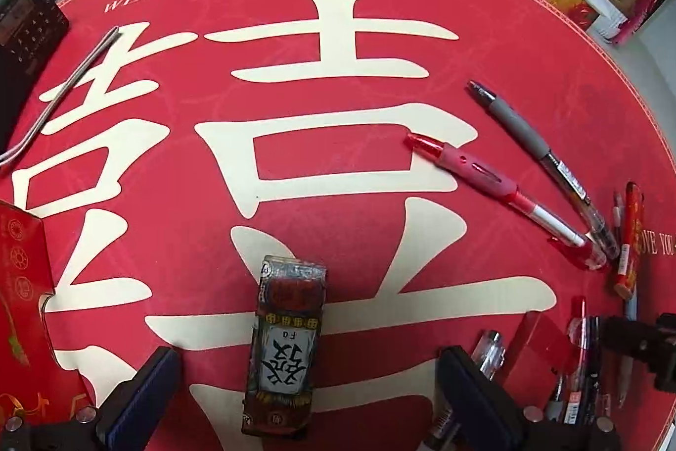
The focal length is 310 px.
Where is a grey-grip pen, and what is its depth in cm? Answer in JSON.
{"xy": [524, 132], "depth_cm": 11.6}
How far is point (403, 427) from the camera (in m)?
0.106
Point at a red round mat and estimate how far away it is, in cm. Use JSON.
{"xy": [365, 241], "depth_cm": 11.6}
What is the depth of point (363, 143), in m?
0.122
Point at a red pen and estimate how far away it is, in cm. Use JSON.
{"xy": [499, 186], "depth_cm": 11.1}
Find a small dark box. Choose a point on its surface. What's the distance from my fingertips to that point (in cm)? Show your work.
Where the fingertips would meet: pixel (308, 342), depth ~ 13.1 cm
Small dark box: pixel (284, 345), depth ~ 10.1 cm
Ahead = object depth - fingertip depth = 10.1 - 13.1 = -3.0 cm
Right of the fingertips ~ -0.8 cm
Down from the fingertips ~ -0.6 cm
Distance = sqrt(ahead**2 + right**2 + down**2) = sqrt((-3.0)**2 + (-0.8)**2 + (-0.6)**2) = 3.2 cm
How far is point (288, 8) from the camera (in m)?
0.136
